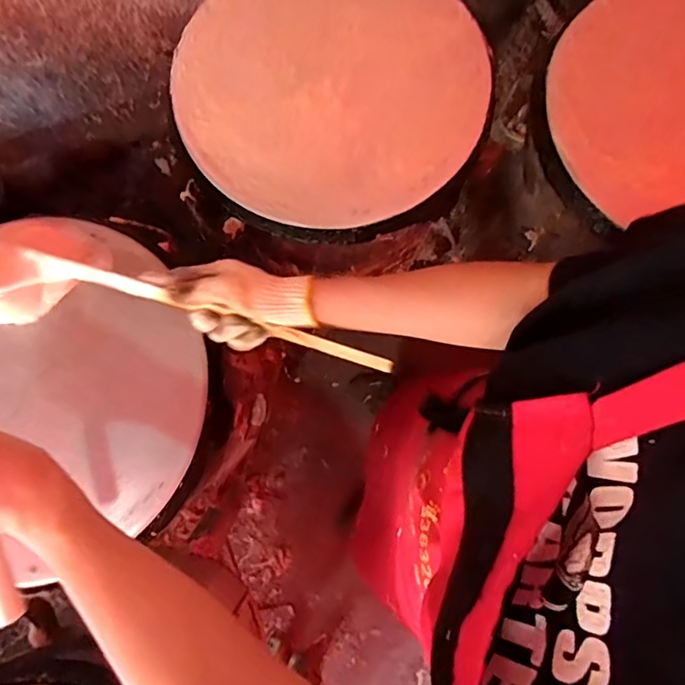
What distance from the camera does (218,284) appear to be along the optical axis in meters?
0.496

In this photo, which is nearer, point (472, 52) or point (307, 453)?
point (472, 52)

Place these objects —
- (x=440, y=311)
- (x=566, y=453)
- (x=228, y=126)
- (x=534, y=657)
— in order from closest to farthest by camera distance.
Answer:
(x=534, y=657) → (x=566, y=453) → (x=440, y=311) → (x=228, y=126)

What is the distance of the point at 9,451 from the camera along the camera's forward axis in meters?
0.398

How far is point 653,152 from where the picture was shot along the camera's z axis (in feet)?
2.055

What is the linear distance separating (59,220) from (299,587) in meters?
1.090

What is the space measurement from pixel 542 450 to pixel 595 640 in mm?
100

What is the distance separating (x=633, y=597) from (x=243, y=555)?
125.3 centimetres

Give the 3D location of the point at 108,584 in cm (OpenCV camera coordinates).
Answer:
(-15.1, 15.4, 35.9)

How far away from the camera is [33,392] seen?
0.572 m

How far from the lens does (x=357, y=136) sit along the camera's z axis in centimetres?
60.6

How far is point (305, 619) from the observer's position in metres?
1.359

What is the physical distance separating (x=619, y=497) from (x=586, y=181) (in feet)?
1.533

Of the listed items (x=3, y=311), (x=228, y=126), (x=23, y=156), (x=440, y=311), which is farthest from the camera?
(x=23, y=156)

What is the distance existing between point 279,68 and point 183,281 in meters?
0.299

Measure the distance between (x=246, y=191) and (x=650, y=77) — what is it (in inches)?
19.51

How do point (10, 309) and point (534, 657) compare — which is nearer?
point (534, 657)

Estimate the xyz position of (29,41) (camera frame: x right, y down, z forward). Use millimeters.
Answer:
(-665, -637, 1056)

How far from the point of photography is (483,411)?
1.235 feet

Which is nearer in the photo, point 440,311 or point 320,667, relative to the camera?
point 440,311

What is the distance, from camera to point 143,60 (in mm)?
1225

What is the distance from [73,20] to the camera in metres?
1.036

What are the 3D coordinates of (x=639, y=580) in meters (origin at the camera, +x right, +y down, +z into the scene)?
(0.119, 0.094, 0.235)
